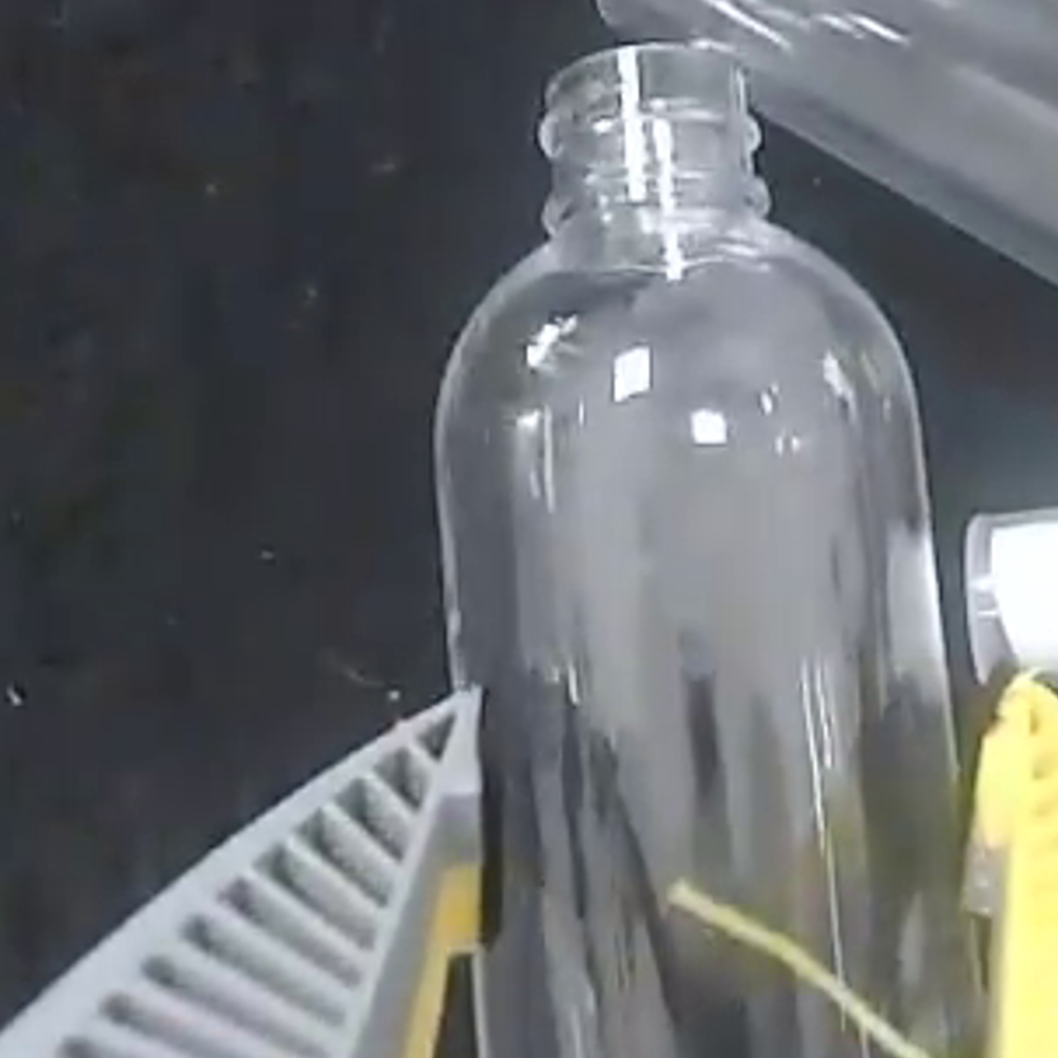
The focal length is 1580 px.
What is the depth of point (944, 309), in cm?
16.9
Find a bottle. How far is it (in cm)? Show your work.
Pixel: (686, 508)
Opposite edges: (488, 732), (948, 701)
Size in the image = √((948 - 488)² + (732 - 701)²) = 461 px
Real size ≈ 3.7 cm
Distance = focal length × real size / size in the image = 1580 × 3.7 / 461 = 12.7 cm
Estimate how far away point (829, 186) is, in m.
0.169
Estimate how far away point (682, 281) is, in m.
0.124
